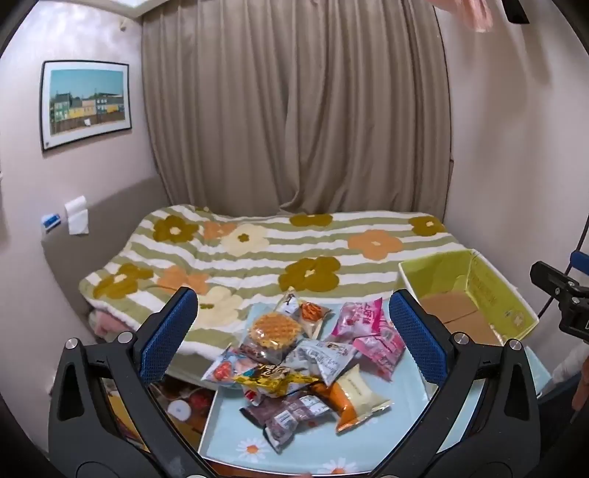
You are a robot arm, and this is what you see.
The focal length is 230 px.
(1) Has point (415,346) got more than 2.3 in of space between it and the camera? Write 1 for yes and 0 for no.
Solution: 1
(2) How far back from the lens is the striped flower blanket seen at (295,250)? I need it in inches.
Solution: Roughly 46.0 in.
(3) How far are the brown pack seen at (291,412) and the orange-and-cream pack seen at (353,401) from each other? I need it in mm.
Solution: approx 102 mm
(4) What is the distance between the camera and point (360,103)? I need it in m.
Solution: It's about 1.261 m away.
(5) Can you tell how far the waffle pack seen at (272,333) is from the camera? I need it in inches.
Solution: Looks like 14.7 in.
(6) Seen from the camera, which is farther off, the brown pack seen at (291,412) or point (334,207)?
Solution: Probably point (334,207).
